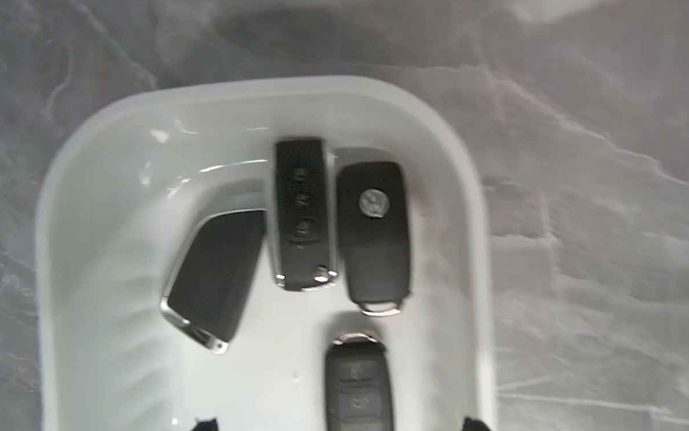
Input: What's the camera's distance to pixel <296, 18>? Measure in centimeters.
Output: 20.2 centimeters
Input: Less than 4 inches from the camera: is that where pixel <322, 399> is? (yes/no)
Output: No
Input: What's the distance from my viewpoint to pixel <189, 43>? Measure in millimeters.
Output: 207 millimeters
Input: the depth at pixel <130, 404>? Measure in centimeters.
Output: 18.0 centimeters
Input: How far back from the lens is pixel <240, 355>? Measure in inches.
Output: 8.1 inches
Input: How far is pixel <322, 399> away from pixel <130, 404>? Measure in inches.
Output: 3.6 inches
